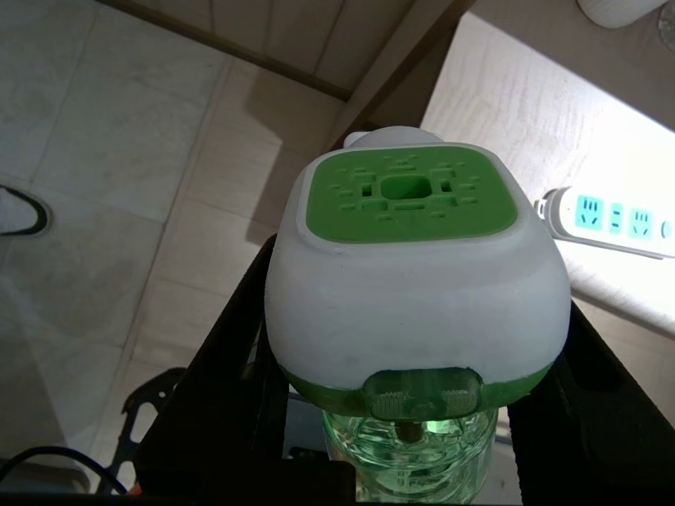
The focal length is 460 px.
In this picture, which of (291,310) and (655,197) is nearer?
(291,310)

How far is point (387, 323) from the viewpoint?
0.08m

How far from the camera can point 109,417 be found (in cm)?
112.0

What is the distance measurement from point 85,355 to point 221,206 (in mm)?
472

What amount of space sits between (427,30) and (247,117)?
69.8 cm

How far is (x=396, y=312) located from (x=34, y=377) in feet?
4.15

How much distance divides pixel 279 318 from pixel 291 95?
3.673 ft

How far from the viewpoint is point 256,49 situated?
1031mm

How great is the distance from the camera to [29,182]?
1.04m

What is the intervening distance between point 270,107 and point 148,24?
314mm

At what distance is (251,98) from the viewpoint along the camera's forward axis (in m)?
1.11

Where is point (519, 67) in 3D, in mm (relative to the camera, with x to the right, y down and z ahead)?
(185, -189, 465)

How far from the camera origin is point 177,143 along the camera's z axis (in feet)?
3.56

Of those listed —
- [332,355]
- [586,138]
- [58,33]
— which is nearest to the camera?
[332,355]

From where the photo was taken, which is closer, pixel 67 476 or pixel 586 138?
pixel 586 138

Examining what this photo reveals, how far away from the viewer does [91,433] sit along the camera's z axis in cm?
111.8

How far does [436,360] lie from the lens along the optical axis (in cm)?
7.7

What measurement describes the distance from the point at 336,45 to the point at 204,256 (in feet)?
1.86

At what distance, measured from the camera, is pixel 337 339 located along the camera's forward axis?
0.08 metres

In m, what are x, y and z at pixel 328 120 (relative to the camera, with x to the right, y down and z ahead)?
(-0.025, -0.328, 1.148)

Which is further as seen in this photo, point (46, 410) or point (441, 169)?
point (46, 410)

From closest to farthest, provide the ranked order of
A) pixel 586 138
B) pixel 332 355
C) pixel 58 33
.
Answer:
pixel 332 355
pixel 586 138
pixel 58 33

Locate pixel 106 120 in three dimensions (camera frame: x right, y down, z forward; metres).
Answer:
(-0.516, -0.296, 1.050)
